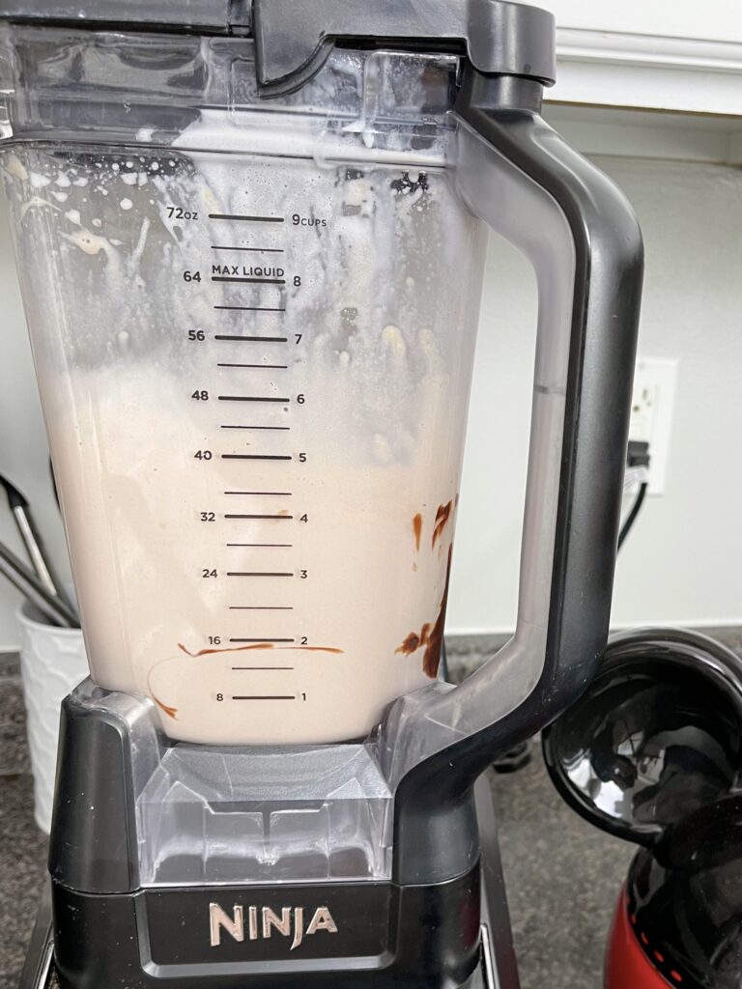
Input: I want to know how far the white outlet cover is from the camera.
Output: 98.0 centimeters.
Input: What's the camera's distance to the spot at pixel (384, 516)?
Output: 63.5 centimeters.
Input: More than 100 centimeters between the camera and the spot at pixel (436, 133)?
Output: No.
Input: How far into the scene is the spot at pixel (401, 236), counting from the camera?
Output: 60.4 centimeters.
Input: How far away does the spot at pixel (88, 351) sit from the point where this was shot?
Output: 60.9 centimeters.
Input: Determine the distance from the spot at pixel (436, 133) to the white outlet cover at pixel (654, 413).
Output: 44.4 centimeters.
